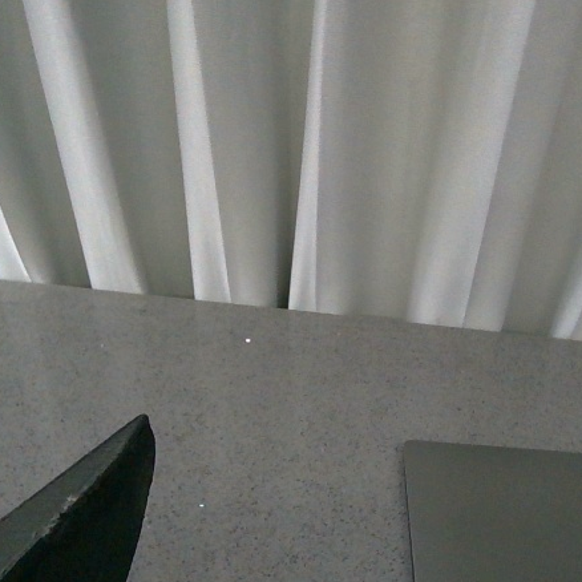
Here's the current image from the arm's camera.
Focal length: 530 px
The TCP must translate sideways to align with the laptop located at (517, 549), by fourteen centimetres right.
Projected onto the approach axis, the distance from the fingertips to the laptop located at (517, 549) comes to eighteen centimetres.
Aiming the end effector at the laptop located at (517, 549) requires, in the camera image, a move down.
